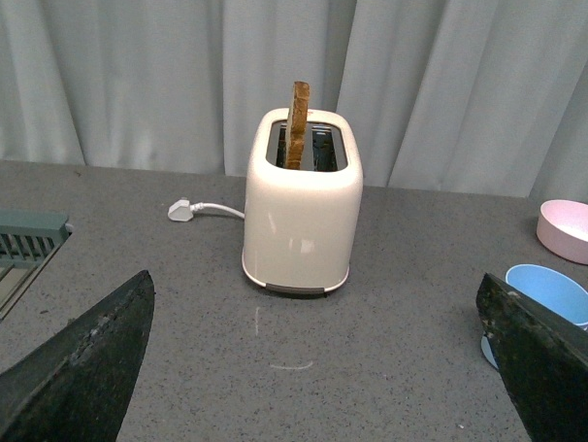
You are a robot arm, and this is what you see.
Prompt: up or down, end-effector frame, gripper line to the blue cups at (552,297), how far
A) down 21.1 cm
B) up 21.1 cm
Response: A)

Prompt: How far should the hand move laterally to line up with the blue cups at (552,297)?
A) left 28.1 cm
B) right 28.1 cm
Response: B)

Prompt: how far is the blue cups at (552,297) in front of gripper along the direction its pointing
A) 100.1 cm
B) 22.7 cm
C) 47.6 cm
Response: B)

